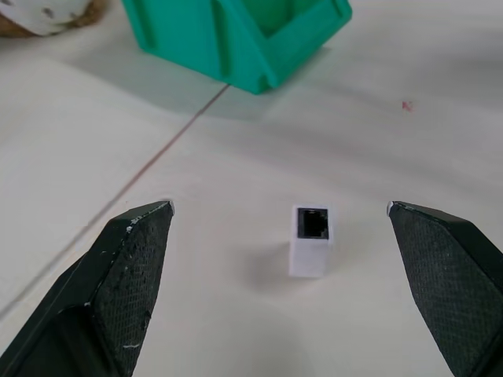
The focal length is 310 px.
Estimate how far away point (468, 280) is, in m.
0.065
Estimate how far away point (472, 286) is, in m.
0.064
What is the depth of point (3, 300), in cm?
15.6
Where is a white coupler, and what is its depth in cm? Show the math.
Pixel: (311, 239)
Edges: (291, 240), (333, 242)
Size in pixels = √((333 − 291)² + (242 − 240)²) = 42 px
Real size ≈ 1.7 cm
Distance from the camera = focal length × real size ÷ size in pixels = 310 × 1.7 ÷ 42 = 12.5 cm
